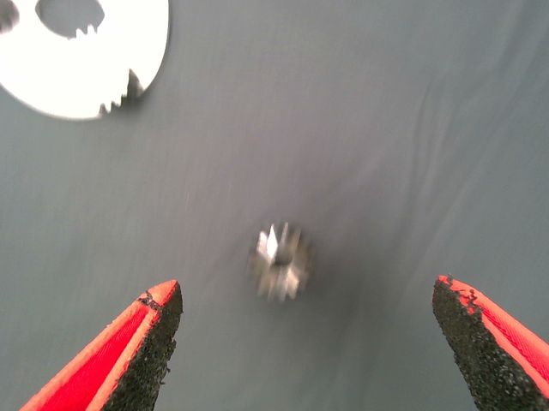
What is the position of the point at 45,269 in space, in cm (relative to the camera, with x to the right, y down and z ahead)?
(-19.5, 5.7, 27.2)

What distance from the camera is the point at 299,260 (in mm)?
291

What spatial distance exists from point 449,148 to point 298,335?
219 millimetres

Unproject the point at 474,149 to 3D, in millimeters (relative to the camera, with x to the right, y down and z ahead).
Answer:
(176, -47, 295)

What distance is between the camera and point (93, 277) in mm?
277

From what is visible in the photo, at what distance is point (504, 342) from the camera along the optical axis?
0.071 metres

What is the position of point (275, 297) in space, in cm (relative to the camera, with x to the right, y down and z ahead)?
(-0.4, 8.8, 29.9)

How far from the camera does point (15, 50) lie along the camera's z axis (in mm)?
239

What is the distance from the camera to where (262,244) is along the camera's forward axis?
28.7cm

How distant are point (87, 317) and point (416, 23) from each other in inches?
14.69

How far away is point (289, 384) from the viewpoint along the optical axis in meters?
0.311

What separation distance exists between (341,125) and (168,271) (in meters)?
0.194

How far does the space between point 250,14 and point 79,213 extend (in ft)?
0.697

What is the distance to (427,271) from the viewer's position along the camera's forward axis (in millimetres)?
311

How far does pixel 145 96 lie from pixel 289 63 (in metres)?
0.118

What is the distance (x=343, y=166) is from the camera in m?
0.282

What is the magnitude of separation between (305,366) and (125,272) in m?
0.186

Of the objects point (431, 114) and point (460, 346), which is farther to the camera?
point (431, 114)

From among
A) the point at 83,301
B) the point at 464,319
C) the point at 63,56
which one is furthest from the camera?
the point at 83,301

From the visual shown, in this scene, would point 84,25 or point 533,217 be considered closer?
point 84,25

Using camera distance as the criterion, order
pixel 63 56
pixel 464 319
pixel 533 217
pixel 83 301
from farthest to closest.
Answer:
pixel 533 217 > pixel 83 301 > pixel 63 56 > pixel 464 319

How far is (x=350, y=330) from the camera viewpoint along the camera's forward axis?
0.310 m
